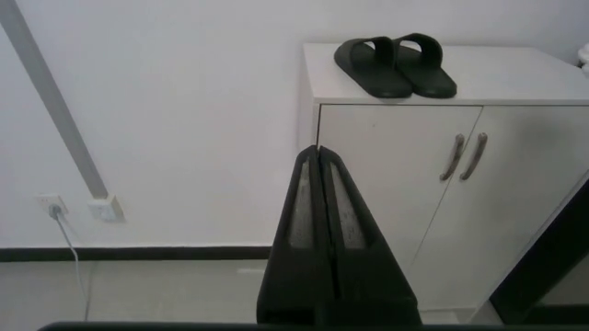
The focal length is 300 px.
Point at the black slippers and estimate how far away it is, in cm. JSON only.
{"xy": [396, 67], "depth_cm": 44.4}
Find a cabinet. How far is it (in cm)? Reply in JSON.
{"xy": [396, 184], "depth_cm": 47.5}
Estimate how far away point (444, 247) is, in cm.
59.0
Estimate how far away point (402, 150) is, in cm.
43.3
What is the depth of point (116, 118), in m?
0.650
